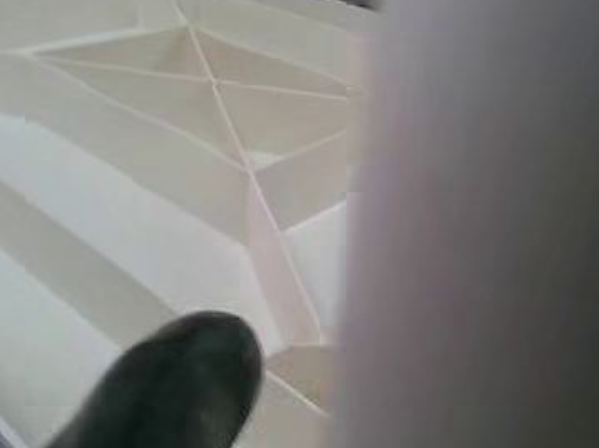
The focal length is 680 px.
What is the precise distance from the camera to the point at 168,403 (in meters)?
0.070

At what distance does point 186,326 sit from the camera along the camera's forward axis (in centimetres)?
8.5

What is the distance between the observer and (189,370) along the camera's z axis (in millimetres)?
75

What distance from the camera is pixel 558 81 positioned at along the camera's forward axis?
2.67 inches
